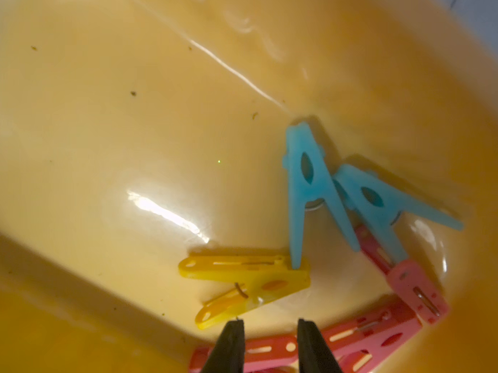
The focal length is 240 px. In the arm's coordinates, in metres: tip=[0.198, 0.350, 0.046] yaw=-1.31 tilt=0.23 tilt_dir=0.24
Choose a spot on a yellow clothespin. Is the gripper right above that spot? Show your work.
Yellow clothespin: at (249, 282)
Where the gripper would land: (271, 310)
Offset right in the picture ≈ -0.010 m
Offset up in the picture ≈ 0.013 m
Picture right, in the arm's axes = (cos(yaw), sin(yaw)) = (cos(-1.31), sin(-1.31)) = (0.258, -0.966)
Picture up, in the arm's axes = (-sin(yaw), cos(yaw)) = (0.966, 0.258)
Move = offset right * picture right + offset up * picture up = -0.010 * (0.258, -0.966) + 0.013 * (0.966, 0.258) = (0.010, 0.013) m
Target = tip + move = (0.198, 0.350) + (0.010, 0.013) = (0.208, 0.363) m
Distance to move = sqrt(0.010^2 + 0.013^2) = 0.016 m
Lined up (within 0.02 m)? 0.016 < 0.02, so yes
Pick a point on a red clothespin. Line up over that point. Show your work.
Red clothespin: at (272, 352)
Where the gripper would land: (271, 310)
Offset right in the picture ≈ 0.000 m
Offset up in the picture ≈ -0.027 m
Picture right, in the arm's axes = (cos(yaw), sin(yaw)) = (cos(-1.31), sin(-1.31)) = (0.258, -0.966)
Picture up, in the arm's axes = (-sin(yaw), cos(yaw)) = (0.966, 0.258)
Move = offset right * picture right + offset up * picture up = 0.000 * (0.258, -0.966) + (-0.027) * (0.966, 0.258) = (-0.026, -0.007) m
Target = tip + move = (0.198, 0.350) + (-0.026, -0.007) = (0.172, 0.343) m
Distance to move = sqrt((-0.026)^2 + (-0.007)^2) = 0.027 m
Lined up already (within 0.02 m)? 0.027 >= 0.02, so no
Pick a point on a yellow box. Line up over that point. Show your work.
Yellow box: at (76, 137)
Where the gripper would land: (271, 310)
Offset right in the picture ≈ -0.081 m
Offset up in the picture ≈ 0.070 m
Picture right, in the arm's axes = (cos(yaw), sin(yaw)) = (cos(-1.31), sin(-1.31)) = (0.258, -0.966)
Picture up, in the arm's axes = (-sin(yaw), cos(yaw)) = (0.966, 0.258)
Move = offset right * picture right + offset up * picture up = -0.081 * (0.258, -0.966) + 0.070 * (0.966, 0.258) = (0.047, 0.096) m
Target = tip + move = (0.198, 0.350) + (0.047, 0.096) = (0.245, 0.446) m
Distance to move = sqrt(0.047^2 + 0.096^2) = 0.107 m
Lined up already (within 0.02 m)? 0.107 >= 0.02, so no
